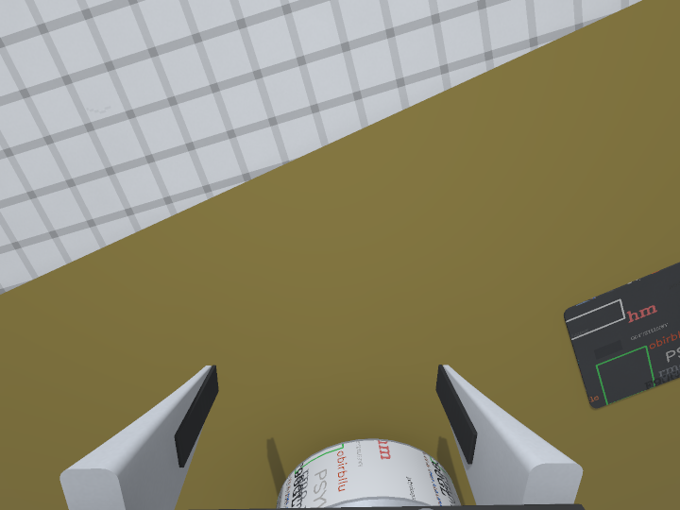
**Please say if the card is on the left or right of the tool.**
Hmm, right.

**In this picture, point 23,425 is left of the gripper or right?**
Left, judging by the image.

**Which way is point 519,253 from the hand, and how far along each of the hand's axes? No need to be exact.**
Looks like 0.07 metres to the right, 0.03 metres up and 0.03 metres forward.

**Going by the picture from the wrist, should the gripper shift up or shift down to point at point 226,297?**
In the picture, up.

**Should the TCP slide left or right to align with point 226,297?**
Going by the photo, left.

**Suppose you drive the end effector forward by 0.01 metres. Would you still come up short of the card?**
yep

**Where does point 23,425 lie vertically with respect to the gripper's line of approach, according to the wrist camera? No need to be exact.**
0.04 metres down in the tool frame.

